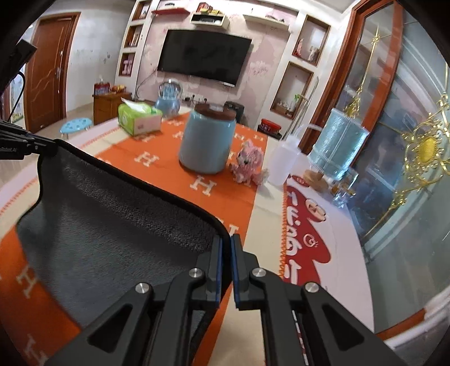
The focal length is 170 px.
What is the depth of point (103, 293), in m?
0.089
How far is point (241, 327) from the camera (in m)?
0.166
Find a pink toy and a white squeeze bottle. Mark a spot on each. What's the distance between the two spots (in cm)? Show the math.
Pink toy: pixel (250, 158), depth ≈ 37.4 cm
White squeeze bottle: pixel (285, 155), depth ≈ 39.1 cm
Offset in the image plane ≈ 8.8 cm
Depth offset = 39.1 − 37.4 = 1.7 cm
Total distance = √(offset in the image plane² + depth offset²) = √(8.8² + 1.7²) = 9.0 cm
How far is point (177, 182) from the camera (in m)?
0.338
